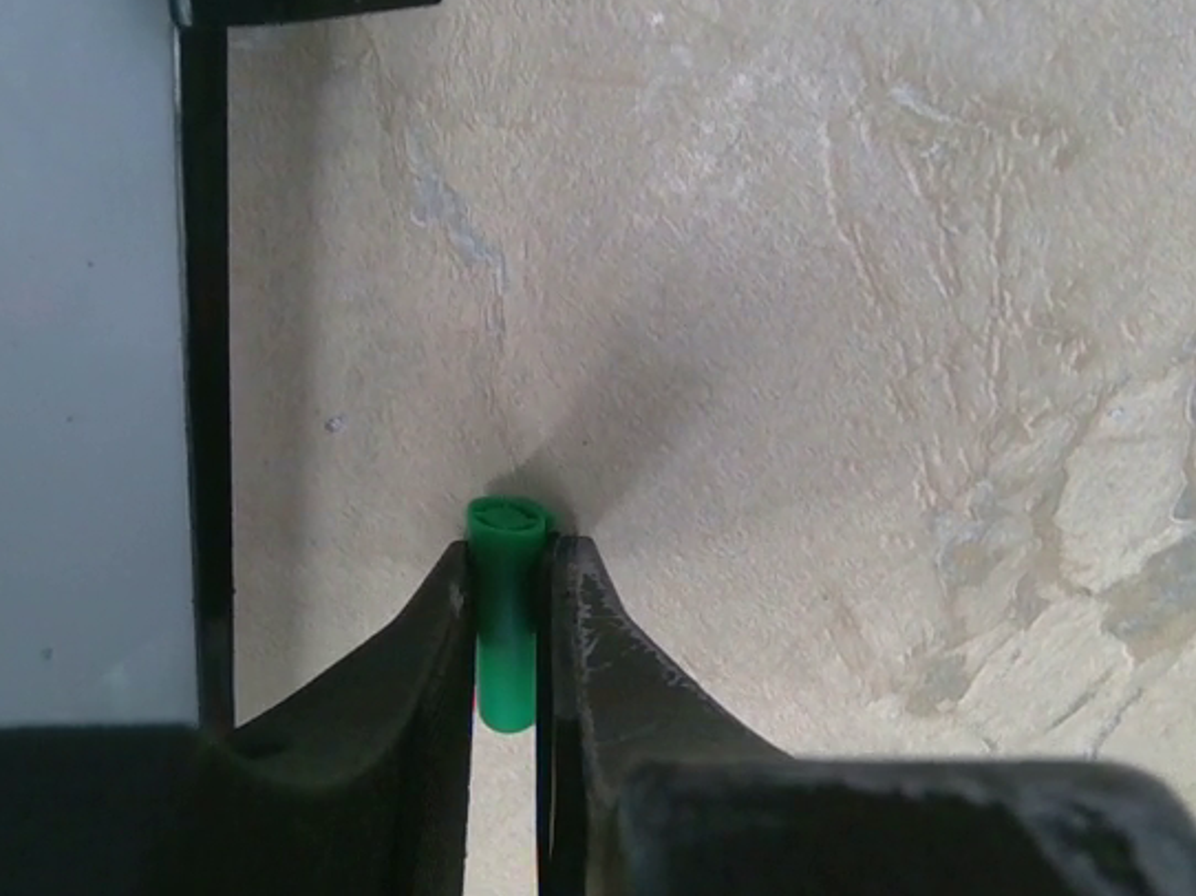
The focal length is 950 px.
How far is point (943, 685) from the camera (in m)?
0.180
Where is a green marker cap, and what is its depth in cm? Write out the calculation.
Pixel: (508, 521)
Edges: (509, 497), (509, 731)
Apparent size = 731 - 497 = 234 px
Real size: about 3.8 cm
Distance from the camera = focal length * real size / apparent size = 950 * 3.8 / 234 = 15.4 cm
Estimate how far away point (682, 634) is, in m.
0.165
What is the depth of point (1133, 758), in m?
0.198
